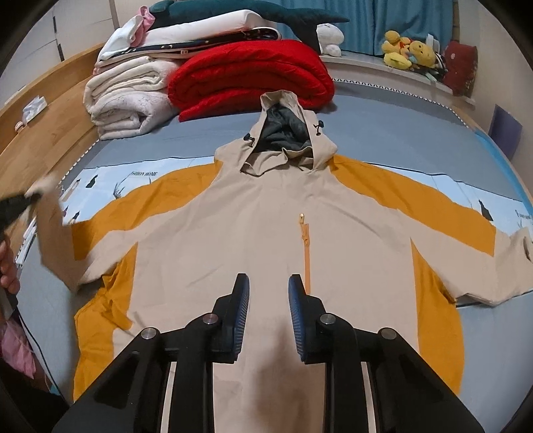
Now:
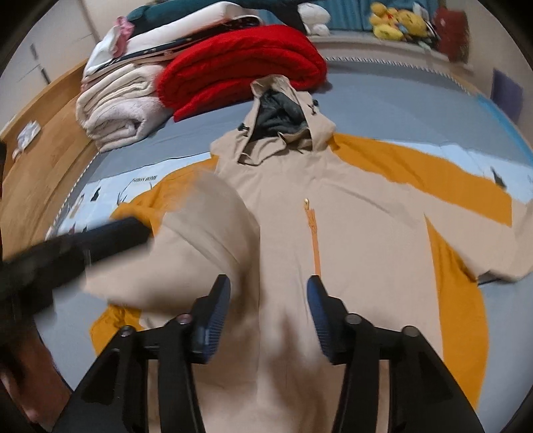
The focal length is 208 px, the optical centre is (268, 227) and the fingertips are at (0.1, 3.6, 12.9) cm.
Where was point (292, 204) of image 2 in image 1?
[288, 217]
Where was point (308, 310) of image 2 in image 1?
[289, 309]
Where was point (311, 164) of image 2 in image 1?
[310, 181]
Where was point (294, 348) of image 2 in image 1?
[280, 349]
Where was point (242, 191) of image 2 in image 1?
[242, 199]
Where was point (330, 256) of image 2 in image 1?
[321, 269]
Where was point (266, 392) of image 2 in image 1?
[251, 392]
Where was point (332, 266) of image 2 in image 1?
[321, 277]
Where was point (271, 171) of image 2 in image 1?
[271, 184]
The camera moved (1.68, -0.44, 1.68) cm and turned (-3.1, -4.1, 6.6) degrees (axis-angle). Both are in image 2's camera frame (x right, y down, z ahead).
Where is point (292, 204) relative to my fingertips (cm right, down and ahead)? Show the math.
Match in image 1: (288, 217)
Lens distortion: small
Without the rotation = (288, 217) rotated by (3.1, 4.1, -6.6) degrees = (301, 202)
Parallax in x = 301 − 292 = 9 px, too small to triangulate
Depth ≈ 31.0 cm
Right of the camera = (x − centre x) × depth ÷ focal length = (292 − 268) × 31.0 ÷ 208 = 3.6 cm
Down from the camera = (y − centre y) × depth ÷ focal length = (204 − 227) × 31.0 ÷ 208 = -3.4 cm
Offset = (right, down, depth) − fingertips = (3.6, -3.4, 31.0) − (0.1, 3.6, 12.9) = (3.5, -7.0, 18.1) cm
Between the fingers? no
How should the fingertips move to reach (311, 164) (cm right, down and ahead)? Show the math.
Match in image 1: (310, 181)
Lens distortion: small
Without the rotation = (310, 181) rotated by (3.1, 4.1, -6.6) degrees = (320, 163)
Parallax in x = 320 − 311 = 9 px, too small to triangulate
Depth ≈ 33.9 cm
Right of the camera ≈ 7.4 cm
Down from the camera ≈ -10.7 cm
Offset = (right, down, depth) − fingertips = (7.4, -10.7, 33.9) − (0.1, 3.6, 12.9) = (7.3, -14.3, 21.0) cm
Between the fingers? no
